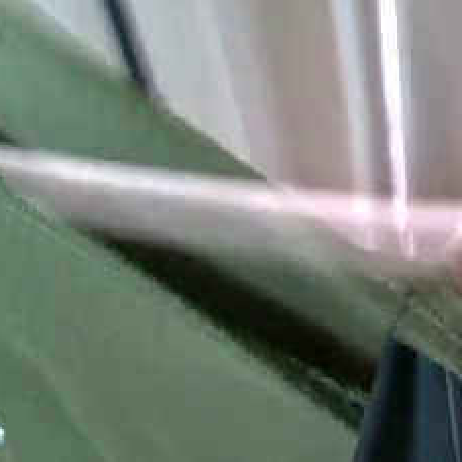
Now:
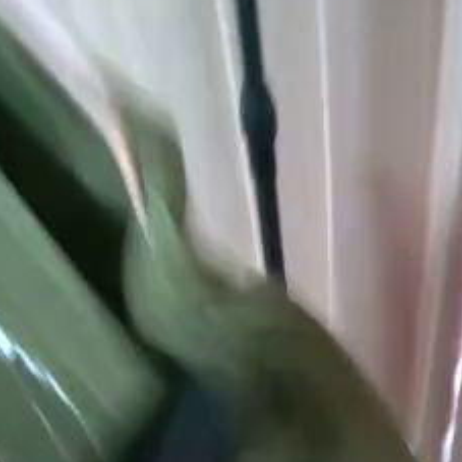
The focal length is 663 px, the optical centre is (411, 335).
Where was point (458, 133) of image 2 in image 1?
[355, 119]
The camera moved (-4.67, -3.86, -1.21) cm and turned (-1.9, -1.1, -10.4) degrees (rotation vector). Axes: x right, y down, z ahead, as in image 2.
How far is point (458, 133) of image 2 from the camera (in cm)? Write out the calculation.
Match in image 1: (355, 119)
Lens distortion: small
Without the rotation = (355, 119) rotated by (1.9, 1.1, 10.4) degrees = (409, 89)
Shift in x = 409 - 458 = -49 px
Pixels from centre = 409 - 411 = -2 px
Depth = (focal length * move right - pixels from centre * move ahead) / shift = (663 * (-4.67) - (-2) * (-1.21)) / (-49) = (-3096.21 - 2.42) / (-49) = -3098.63 / (-49) = 63.2 cm
